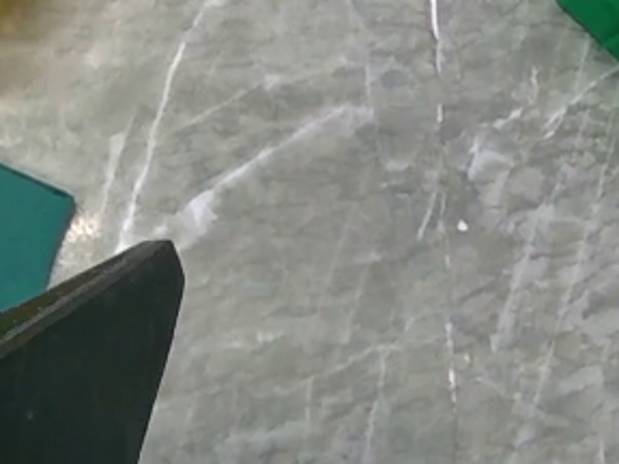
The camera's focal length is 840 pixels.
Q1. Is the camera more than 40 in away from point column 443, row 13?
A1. no

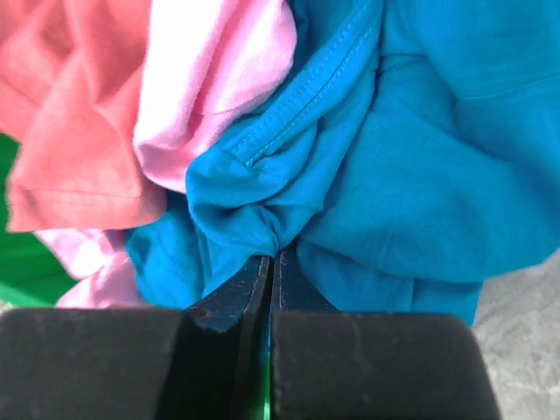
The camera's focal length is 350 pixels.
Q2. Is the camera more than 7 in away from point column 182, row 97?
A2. no

